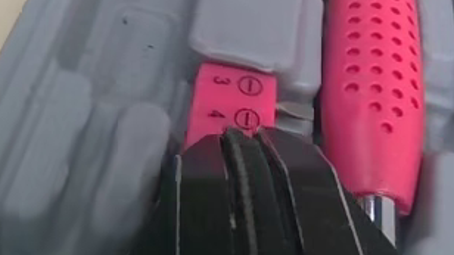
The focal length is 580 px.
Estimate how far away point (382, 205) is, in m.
0.104
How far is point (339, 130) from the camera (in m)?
0.111
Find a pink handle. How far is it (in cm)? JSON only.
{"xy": [373, 77], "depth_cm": 11.6}
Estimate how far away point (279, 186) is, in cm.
7.4
